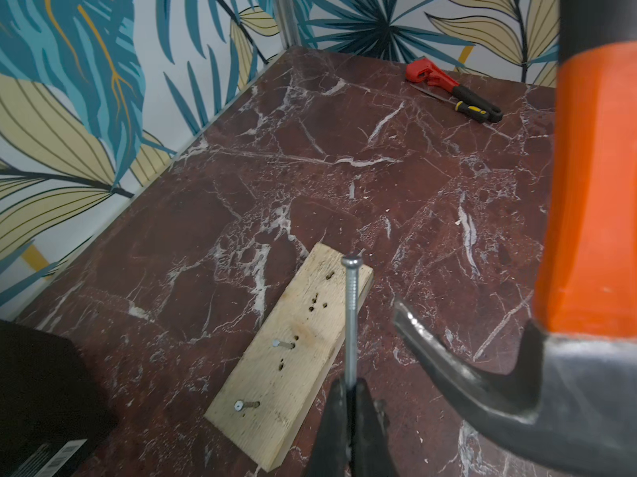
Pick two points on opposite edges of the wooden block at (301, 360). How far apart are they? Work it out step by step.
Real size ≈ 8.3 cm
Opposite edges: (257, 332), (325, 376)
Apparent size = √((325 - 257)² + (376 - 332)²) = 81 px
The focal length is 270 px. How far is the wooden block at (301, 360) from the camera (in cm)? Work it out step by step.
Distance = focal length × real size / apparent size = 270 × 8.3 / 81 = 27.7 cm
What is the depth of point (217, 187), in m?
0.457
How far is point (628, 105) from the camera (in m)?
0.067
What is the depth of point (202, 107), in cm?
56.6
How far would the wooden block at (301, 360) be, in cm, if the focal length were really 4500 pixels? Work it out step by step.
Distance = focal length × real size / apparent size = 4500 × 8.3 / 81 = 461.1 cm
